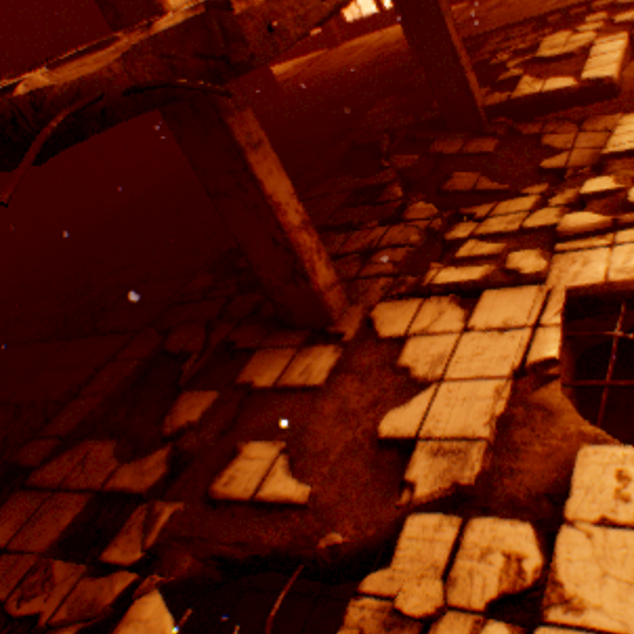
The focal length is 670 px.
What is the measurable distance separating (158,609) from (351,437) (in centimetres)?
159

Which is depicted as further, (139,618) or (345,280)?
(345,280)

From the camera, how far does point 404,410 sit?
200 inches

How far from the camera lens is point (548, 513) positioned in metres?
3.97

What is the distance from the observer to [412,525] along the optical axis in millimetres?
4283

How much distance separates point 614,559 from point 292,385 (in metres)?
3.20

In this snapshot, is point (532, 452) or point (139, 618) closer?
point (532, 452)

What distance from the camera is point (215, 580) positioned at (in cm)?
513

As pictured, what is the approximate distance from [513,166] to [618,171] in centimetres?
194

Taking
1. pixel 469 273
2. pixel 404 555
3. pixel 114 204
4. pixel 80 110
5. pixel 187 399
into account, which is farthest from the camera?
pixel 114 204

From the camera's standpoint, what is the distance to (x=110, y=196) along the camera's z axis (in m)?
14.0

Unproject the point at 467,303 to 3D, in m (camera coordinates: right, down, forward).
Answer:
(1.36, -0.14, 5.88)

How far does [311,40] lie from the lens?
21382mm

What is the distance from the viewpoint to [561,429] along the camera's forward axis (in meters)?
4.33

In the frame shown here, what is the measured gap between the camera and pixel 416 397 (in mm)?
5126

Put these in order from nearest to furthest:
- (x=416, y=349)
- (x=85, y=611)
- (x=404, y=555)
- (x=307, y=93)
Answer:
(x=404, y=555) < (x=85, y=611) < (x=416, y=349) < (x=307, y=93)

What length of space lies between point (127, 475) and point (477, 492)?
10.3 feet

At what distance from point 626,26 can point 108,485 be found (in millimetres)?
10326

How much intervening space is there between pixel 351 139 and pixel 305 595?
274 inches

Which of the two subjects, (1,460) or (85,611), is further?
(1,460)

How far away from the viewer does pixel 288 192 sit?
6113mm

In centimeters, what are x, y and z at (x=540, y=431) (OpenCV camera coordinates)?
(150, 74, 442)

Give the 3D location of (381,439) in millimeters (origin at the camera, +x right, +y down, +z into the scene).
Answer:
(502, 847, 5015)
